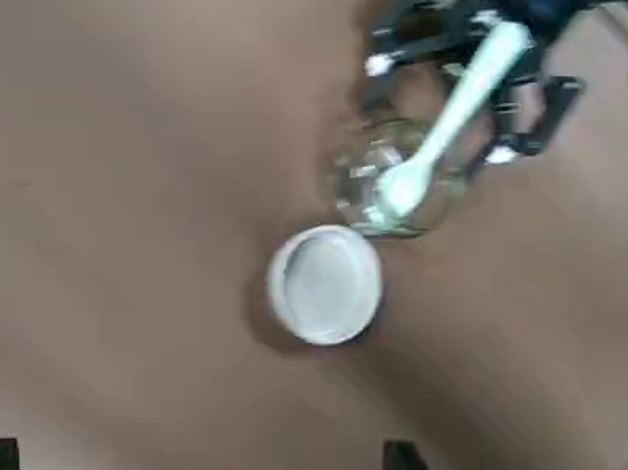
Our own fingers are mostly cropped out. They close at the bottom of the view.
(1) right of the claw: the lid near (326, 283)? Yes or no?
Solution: Yes.
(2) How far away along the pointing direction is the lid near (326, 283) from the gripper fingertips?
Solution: 11.5 in.
